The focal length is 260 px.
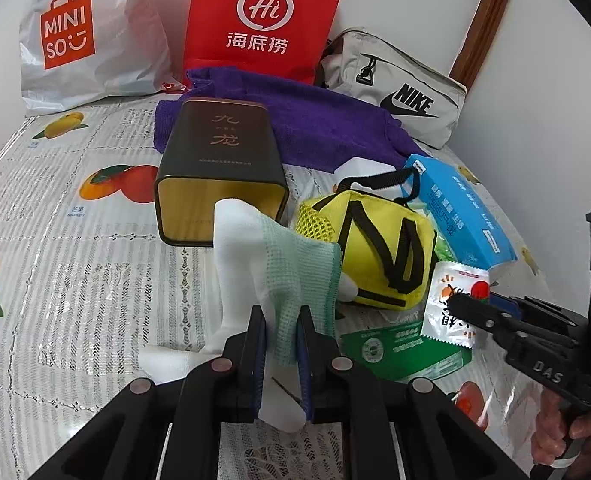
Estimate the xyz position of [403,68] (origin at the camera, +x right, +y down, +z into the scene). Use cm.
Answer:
(21.6, -33.3, 40.2)

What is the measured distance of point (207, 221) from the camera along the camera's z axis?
0.161 metres

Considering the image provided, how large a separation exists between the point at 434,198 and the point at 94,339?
31.0 centimetres

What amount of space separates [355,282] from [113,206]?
19.1 cm

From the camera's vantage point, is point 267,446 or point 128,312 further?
point 128,312

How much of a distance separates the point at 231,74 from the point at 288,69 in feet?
0.317

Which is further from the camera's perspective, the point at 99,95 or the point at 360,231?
the point at 99,95

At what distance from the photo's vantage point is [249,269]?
11.7 cm

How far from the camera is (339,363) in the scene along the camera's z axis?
7.4 cm

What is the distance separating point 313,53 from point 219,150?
0.339m

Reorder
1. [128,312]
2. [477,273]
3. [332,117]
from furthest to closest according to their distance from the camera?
[332,117] > [477,273] > [128,312]

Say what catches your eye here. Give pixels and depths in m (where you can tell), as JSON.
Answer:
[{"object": "red paper bag", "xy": [262, 13]}, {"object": "dark tin", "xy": [219, 154], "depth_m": 0.149}, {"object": "packet", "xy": [450, 291], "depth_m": 0.178}, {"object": "fruit-print tablecloth", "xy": [47, 249]}, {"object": "green cuff", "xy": [283, 258], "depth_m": 0.118}, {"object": "purple towel", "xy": [318, 119], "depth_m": 0.370}]

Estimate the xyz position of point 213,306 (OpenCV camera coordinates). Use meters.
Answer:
(-0.050, 0.041, 0.152)

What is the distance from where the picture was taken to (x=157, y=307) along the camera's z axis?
139 millimetres

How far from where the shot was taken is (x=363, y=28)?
14.59 inches

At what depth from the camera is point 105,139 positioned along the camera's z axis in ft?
0.727

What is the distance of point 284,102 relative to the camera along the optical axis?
38.0cm

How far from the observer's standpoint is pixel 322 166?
27.9 cm
